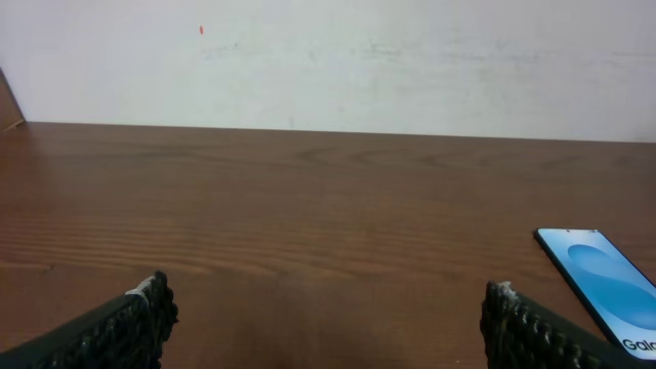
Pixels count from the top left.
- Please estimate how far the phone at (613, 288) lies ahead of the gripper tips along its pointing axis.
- 6.4 in
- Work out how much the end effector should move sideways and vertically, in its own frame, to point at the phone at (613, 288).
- right by 10.4 in, down by 5.9 in
